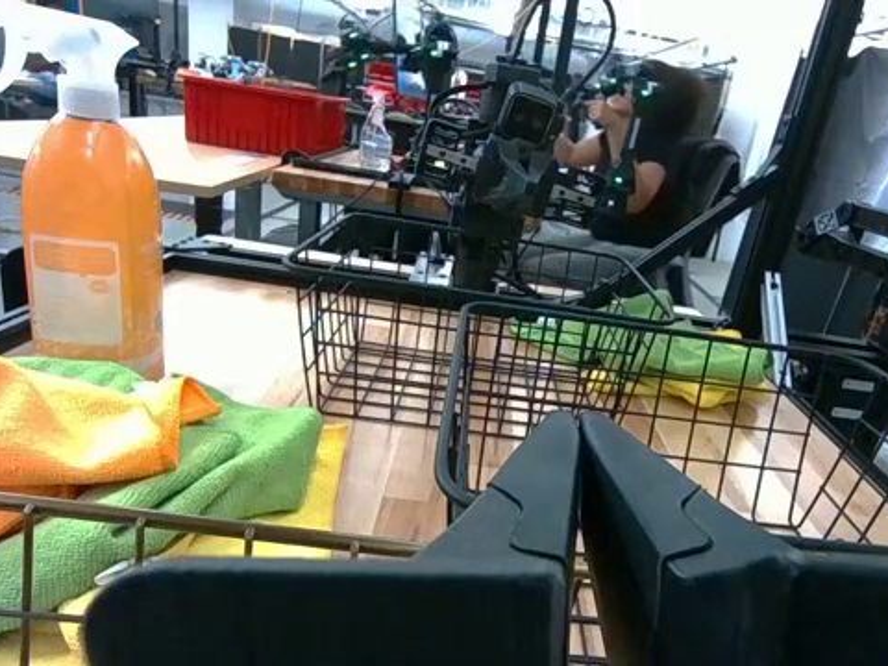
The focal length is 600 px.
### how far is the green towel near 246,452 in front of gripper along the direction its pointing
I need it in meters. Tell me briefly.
About 0.197 meters, forward only.

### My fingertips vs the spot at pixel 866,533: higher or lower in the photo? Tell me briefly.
The fingertips are higher in the photo.

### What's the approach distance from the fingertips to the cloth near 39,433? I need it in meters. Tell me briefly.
0.153 meters in the pointing direction.

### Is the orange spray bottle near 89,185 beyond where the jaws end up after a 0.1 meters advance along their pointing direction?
yes

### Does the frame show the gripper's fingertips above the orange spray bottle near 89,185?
No.

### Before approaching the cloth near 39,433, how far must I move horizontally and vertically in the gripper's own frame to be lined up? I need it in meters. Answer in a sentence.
It's 0.244 meters left and 0.084 meters down.

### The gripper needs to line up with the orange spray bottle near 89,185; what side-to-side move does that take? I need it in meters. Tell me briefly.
Looks like 0.301 meters left.

